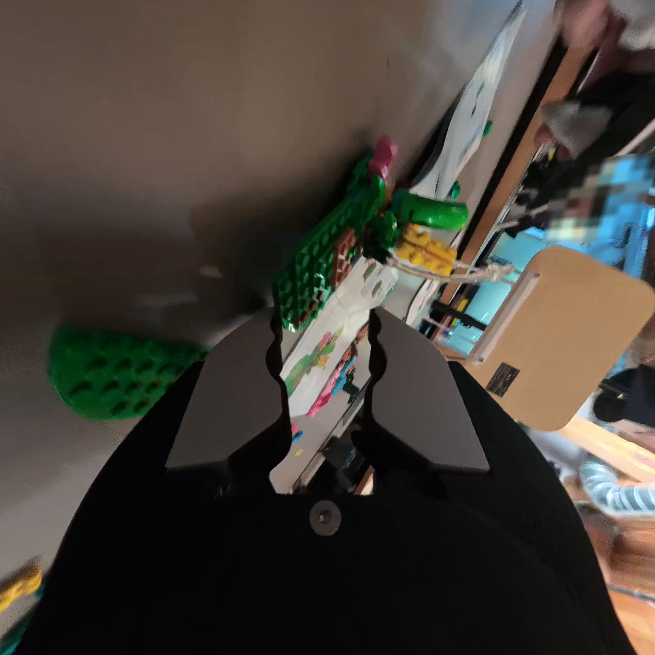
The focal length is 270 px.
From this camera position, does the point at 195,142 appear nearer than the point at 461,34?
Yes

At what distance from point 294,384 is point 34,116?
202 mm

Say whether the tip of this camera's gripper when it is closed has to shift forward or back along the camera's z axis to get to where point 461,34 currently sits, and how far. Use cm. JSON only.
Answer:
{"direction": "forward", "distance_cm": 2.0}

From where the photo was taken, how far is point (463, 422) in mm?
72

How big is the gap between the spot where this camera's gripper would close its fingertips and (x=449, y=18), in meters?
0.169

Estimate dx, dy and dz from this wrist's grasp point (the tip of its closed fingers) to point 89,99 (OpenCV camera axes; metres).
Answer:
(-0.047, -0.037, -0.089)

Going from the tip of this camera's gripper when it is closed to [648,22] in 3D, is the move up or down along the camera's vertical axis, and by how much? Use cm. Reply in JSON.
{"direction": "up", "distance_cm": 9.4}

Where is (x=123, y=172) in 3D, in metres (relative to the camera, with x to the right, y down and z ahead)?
(-0.049, -0.037, 0.066)

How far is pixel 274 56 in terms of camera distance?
0.265ft

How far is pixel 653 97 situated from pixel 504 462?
0.746ft

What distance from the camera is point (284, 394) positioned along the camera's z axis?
0.079 metres

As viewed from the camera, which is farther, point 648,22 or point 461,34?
point 461,34

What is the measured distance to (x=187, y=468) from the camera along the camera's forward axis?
6.2cm

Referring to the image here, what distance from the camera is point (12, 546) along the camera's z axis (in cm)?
9.2

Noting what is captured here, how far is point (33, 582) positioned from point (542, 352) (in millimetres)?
705

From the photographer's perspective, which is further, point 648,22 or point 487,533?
point 648,22

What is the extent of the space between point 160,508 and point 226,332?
0.080 m

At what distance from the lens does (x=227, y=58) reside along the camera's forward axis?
2.80 inches

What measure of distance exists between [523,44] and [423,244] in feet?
1.045

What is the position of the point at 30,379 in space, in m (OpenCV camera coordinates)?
(-0.077, 0.013, 0.072)

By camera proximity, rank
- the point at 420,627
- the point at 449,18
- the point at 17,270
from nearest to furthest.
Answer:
1. the point at 420,627
2. the point at 17,270
3. the point at 449,18

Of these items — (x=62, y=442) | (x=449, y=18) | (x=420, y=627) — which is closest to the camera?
(x=420, y=627)

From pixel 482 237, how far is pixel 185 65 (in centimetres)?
74.8

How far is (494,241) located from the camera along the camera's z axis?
8.432 feet

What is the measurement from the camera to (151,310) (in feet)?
0.296

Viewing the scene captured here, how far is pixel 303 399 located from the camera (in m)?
0.275

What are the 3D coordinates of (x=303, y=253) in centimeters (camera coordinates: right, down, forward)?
(-1.0, -3.1, 11.6)
